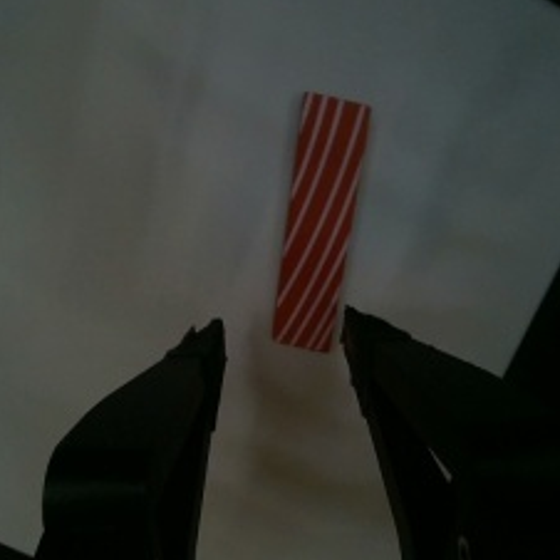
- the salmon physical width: 24mm.
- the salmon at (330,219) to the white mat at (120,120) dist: 88mm.
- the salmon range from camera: 154mm.
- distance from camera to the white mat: 154mm.
